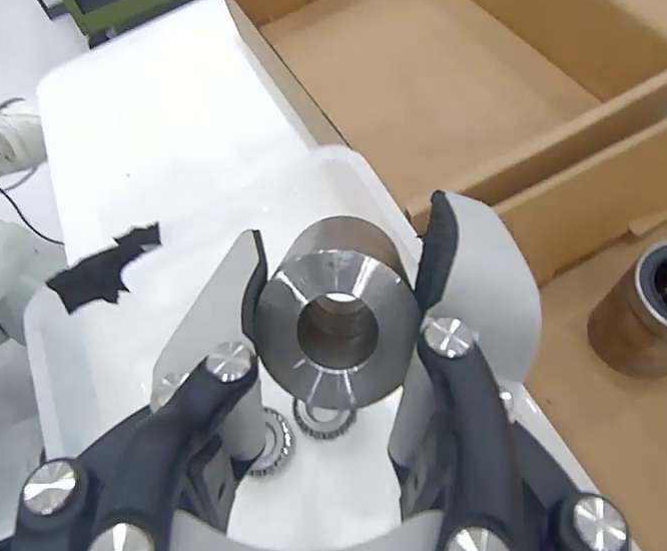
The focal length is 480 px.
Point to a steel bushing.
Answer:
[332,314]

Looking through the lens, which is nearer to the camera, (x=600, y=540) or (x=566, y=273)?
(x=600, y=540)

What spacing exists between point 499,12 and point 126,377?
0.419 metres

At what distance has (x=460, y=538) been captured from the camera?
0.061 metres

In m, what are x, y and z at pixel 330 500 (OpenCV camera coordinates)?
(-0.003, 0.123, 0.271)

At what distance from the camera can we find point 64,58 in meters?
1.437

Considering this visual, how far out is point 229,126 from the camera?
0.408m

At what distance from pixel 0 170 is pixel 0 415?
592 mm

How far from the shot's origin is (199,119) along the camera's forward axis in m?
0.418

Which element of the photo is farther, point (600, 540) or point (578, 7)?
point (578, 7)

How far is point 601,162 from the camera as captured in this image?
0.841 ft

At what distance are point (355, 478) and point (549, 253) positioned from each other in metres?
0.170

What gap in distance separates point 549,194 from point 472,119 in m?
0.132

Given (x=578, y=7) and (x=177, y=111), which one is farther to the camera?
(x=177, y=111)

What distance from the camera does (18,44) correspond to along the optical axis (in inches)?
59.48

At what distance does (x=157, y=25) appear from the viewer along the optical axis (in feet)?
1.610

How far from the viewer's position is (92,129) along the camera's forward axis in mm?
435

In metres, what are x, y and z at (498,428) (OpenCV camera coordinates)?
(0.025, 0.024, 0.076)
